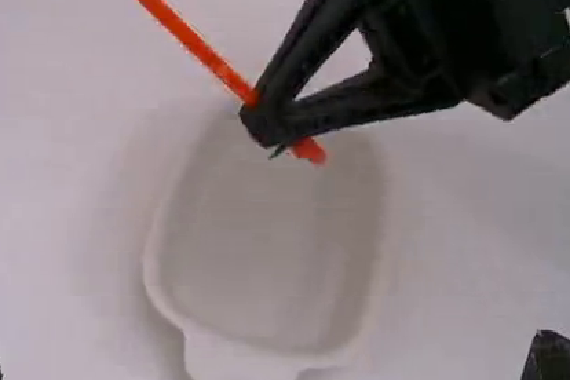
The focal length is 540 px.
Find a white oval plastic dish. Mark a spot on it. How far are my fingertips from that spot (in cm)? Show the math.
Where the fingertips would meet: at (263, 364), depth ≈ 9.5 cm
White oval plastic dish: at (259, 266), depth ≈ 36.0 cm
Forward = object depth - fingertip depth = 36.0 - 9.5 = 26.5 cm
Right of the fingertips ≈ -0.1 cm
Down from the fingertips ≈ 3.1 cm
Straight-line distance = √(forward² + right² + down²) = √(26.5² + (-0.1)² + 3.1²) = 26.7 cm
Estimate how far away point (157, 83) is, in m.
0.444
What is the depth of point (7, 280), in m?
0.325
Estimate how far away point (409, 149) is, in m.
0.452
